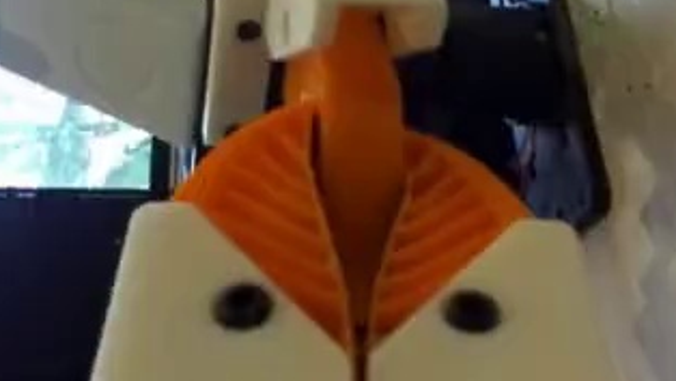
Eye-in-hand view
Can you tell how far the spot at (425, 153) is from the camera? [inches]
7.2 in
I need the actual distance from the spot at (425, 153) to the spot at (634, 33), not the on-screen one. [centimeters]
22.0 cm
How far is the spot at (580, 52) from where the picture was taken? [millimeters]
407 mm
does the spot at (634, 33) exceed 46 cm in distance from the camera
no
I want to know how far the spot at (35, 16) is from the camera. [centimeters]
27.6 cm
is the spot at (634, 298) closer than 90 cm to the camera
yes
